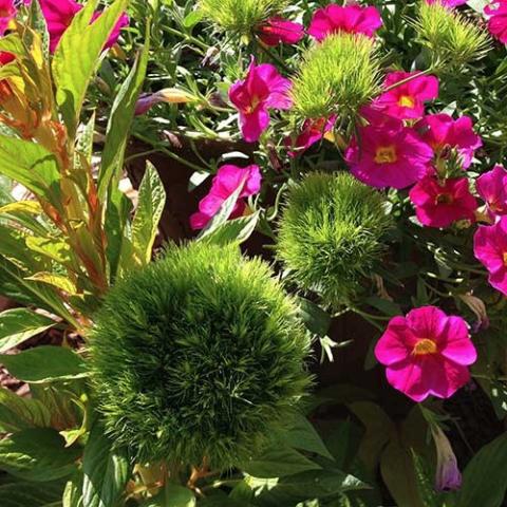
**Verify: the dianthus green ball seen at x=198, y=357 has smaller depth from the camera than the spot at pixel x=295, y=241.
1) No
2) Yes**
2) Yes

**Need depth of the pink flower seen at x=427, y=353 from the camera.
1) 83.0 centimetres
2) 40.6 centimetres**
2) 40.6 centimetres

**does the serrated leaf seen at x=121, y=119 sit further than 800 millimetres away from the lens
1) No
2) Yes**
1) No

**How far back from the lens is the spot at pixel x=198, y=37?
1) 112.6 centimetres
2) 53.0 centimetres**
2) 53.0 centimetres

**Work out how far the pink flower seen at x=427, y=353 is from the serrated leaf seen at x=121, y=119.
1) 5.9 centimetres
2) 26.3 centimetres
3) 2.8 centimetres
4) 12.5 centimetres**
4) 12.5 centimetres

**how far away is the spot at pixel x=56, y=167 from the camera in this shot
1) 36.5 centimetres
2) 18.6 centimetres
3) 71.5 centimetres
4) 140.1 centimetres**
1) 36.5 centimetres

